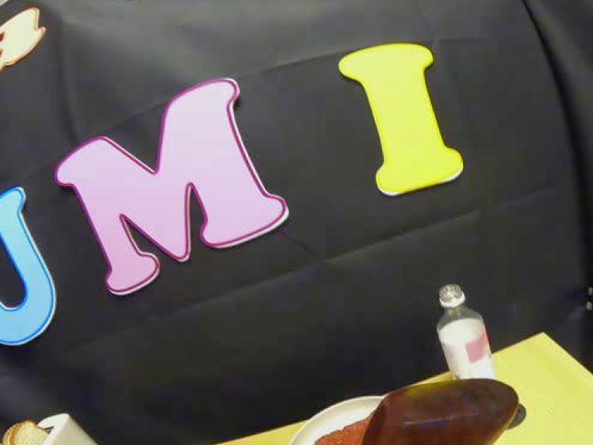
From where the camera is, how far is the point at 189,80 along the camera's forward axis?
0.63 metres

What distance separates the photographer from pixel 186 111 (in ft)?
2.07

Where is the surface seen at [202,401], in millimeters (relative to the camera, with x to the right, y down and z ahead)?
(-206, 384, 675)

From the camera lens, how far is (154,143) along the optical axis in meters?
0.63

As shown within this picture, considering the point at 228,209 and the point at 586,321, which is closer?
the point at 228,209

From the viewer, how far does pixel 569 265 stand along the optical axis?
0.70m

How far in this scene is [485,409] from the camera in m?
0.07

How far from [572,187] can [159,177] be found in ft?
2.70

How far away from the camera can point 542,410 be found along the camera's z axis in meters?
0.35

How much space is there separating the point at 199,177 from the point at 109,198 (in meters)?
0.17

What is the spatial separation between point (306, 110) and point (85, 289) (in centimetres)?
53.2

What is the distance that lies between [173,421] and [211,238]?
0.44 meters

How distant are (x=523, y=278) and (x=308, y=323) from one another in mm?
457

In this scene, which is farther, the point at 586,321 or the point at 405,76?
the point at 586,321

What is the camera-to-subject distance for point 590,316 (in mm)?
703

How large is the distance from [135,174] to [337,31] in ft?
1.47

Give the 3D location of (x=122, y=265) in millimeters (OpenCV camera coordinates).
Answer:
(-318, 70, 645)

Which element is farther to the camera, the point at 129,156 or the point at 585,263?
the point at 585,263

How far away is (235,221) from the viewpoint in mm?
650

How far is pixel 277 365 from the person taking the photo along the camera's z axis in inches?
26.55

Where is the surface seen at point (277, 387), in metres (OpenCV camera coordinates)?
(-0.048, 0.351, 0.678)
